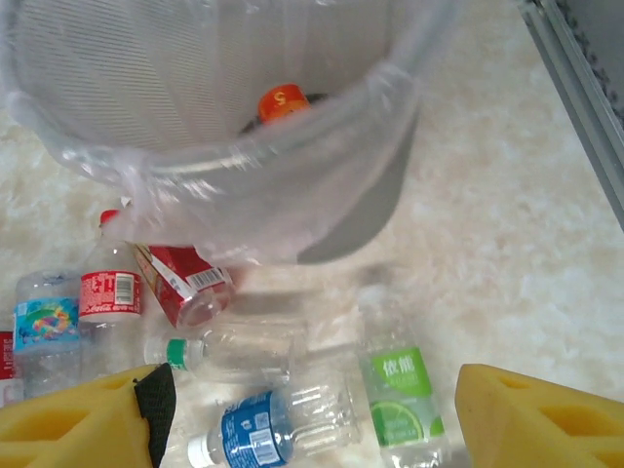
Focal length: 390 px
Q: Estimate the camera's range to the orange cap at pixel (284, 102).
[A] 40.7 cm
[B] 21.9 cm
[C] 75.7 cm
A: [A] 40.7 cm
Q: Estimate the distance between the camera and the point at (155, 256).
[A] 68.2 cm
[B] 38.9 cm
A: [B] 38.9 cm
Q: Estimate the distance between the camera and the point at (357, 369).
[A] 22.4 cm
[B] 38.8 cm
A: [B] 38.8 cm
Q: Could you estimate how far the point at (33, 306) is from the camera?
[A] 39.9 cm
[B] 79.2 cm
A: [A] 39.9 cm
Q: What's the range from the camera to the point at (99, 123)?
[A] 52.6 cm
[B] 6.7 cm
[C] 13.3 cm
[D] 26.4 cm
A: [D] 26.4 cm
